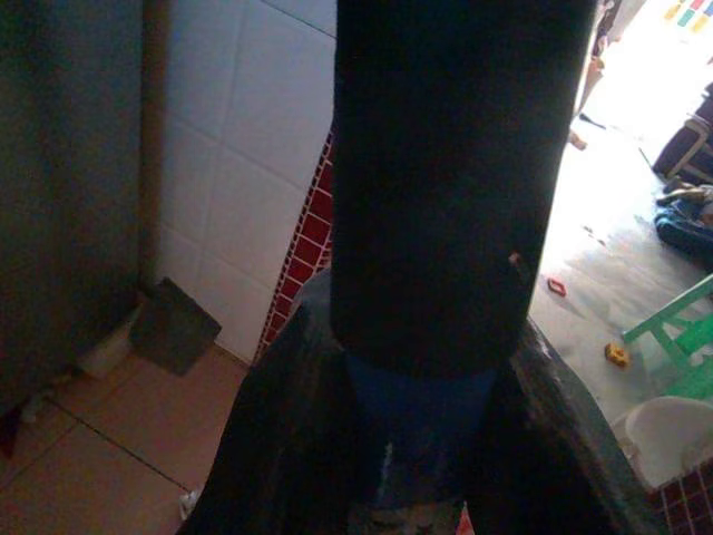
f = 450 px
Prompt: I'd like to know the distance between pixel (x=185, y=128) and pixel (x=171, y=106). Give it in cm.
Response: approximately 4.2 centimetres

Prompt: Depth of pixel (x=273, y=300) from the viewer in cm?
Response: approximately 88.3 centimetres

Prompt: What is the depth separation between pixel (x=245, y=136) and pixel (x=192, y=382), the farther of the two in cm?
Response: approximately 22.2 centimetres

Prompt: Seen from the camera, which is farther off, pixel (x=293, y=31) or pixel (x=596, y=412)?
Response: pixel (x=293, y=31)

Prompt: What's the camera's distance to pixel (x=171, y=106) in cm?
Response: approximately 77.1 centimetres

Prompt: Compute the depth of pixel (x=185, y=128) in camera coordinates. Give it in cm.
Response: approximately 78.2 centimetres

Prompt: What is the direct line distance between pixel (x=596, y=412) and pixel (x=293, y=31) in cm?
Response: approximately 65.9 centimetres

